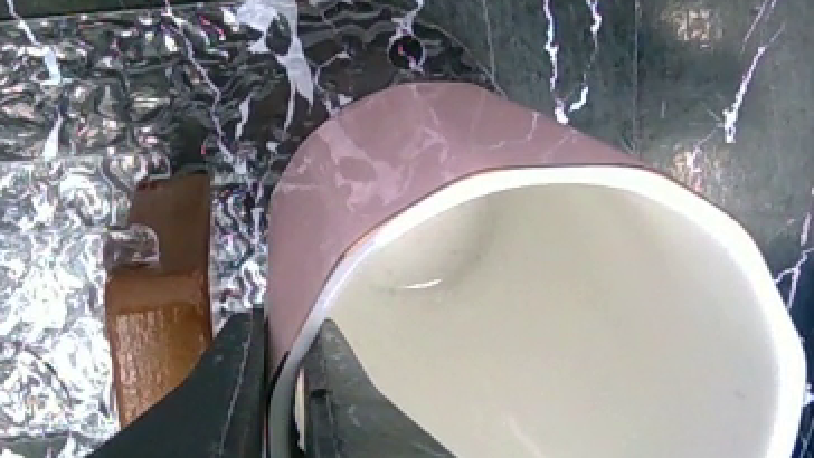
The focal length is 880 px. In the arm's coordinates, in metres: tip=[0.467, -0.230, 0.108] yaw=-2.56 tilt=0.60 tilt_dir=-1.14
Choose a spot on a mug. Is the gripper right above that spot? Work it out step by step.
Mug: pixel (575, 320)
Where the gripper would land: (282, 328)
Error right in the image ≈ 0.068 m
Error up in the image ≈ -0.015 m
Image right, in the arm's axes = (cos(yaw), sin(yaw)) = (cos(-2.56), sin(-2.56)) = (-0.836, -0.549)
Image up, in the arm's axes = (-sin(yaw), cos(yaw)) = (0.549, -0.836)
Move = error right × image right + error up × image up = 0.068 × (-0.836, -0.549) + (-0.015) × (0.549, -0.836) = (-0.065, -0.025) m
New position = tip + move = (0.467, -0.230) + (-0.065, -0.025) = (0.402, -0.255) m
Distance to move = √((-0.065)² + (-0.025)²) = 0.070 m
Lined up (within 0.02 m)? 0.070 ≥ 0.02, so no
